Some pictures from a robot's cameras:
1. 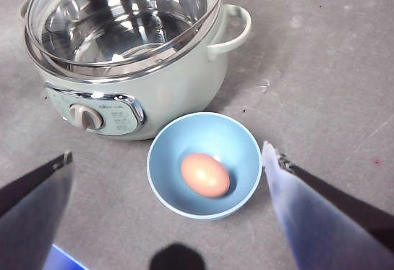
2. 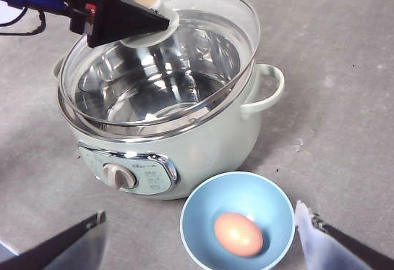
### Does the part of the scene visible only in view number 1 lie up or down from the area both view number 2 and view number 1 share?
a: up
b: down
b

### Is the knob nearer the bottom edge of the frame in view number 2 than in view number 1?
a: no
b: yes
b

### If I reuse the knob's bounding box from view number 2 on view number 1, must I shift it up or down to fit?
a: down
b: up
b

